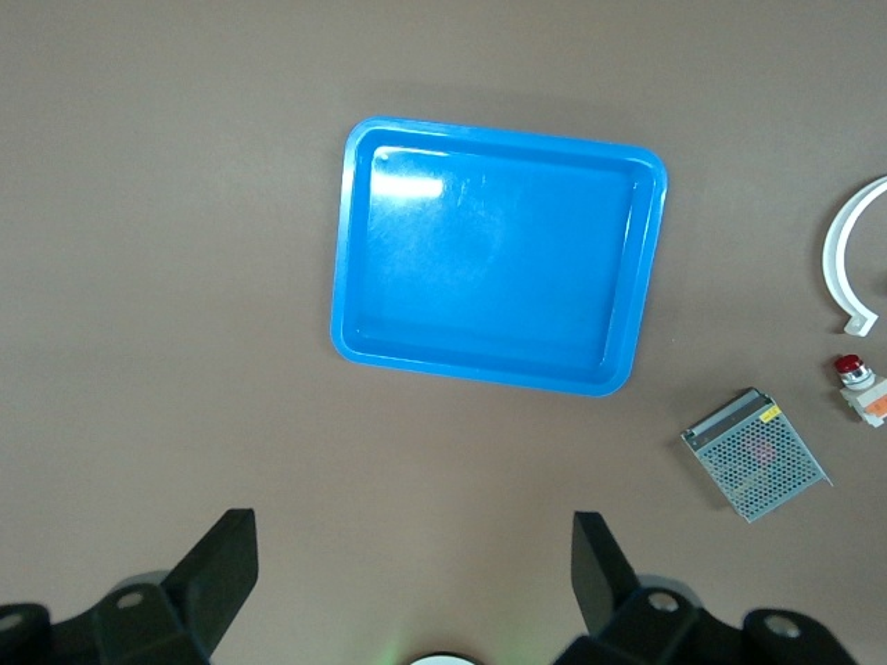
1. How far is the blue tray from where the picture was taken?
59.7 cm.
2. Camera-to-large white curved plastic clip at x=861, y=322 range?
56.6 cm.
3. Before the grasp: does the blue tray fit within a 40 cm grip aperture?
Yes.
4. What's the 3D distance the blue tray at x=494, y=252 to the large white curved plastic clip at x=861, y=322?
39.7 cm.
